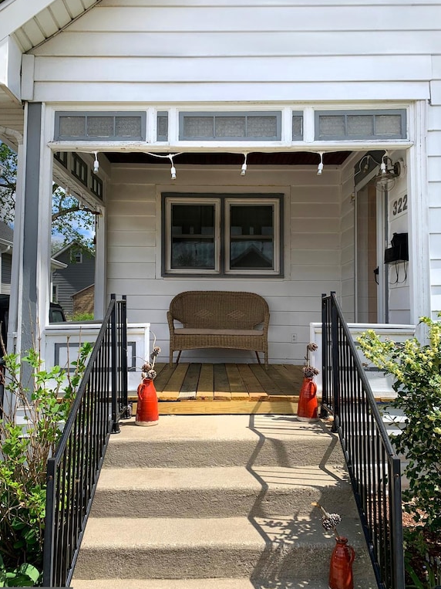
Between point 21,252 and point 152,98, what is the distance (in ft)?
5.30

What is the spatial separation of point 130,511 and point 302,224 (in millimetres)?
4331

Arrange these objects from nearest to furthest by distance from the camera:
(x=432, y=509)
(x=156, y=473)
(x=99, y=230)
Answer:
(x=432, y=509) < (x=156, y=473) < (x=99, y=230)

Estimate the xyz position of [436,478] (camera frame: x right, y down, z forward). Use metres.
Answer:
(1.11, 0.94, 2.35)

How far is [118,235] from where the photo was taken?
5.96 meters

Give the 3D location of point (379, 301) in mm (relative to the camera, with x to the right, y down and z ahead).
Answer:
(1666, 72, 4795)

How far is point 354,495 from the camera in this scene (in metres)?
2.64

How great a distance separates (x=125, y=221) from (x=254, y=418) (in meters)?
3.51

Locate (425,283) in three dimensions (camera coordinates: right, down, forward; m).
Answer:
(1.61, -0.09, 3.61)

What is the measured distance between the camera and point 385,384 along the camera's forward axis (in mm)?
3619

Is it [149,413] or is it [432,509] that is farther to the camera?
[149,413]

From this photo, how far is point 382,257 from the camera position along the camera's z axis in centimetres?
471

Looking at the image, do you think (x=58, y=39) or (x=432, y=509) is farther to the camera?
(x=58, y=39)

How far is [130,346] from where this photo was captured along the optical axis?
11.8 ft

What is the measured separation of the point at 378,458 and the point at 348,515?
2.11 feet

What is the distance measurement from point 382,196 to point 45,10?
3.45 metres

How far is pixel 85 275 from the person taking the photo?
31090 millimetres

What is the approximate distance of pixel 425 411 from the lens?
2.43m

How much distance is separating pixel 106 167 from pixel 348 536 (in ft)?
16.1

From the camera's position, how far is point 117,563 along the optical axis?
230 centimetres

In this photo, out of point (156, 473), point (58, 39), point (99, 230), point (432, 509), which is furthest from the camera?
point (99, 230)

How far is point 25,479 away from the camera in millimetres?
2590

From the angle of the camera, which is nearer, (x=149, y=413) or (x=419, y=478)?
(x=419, y=478)
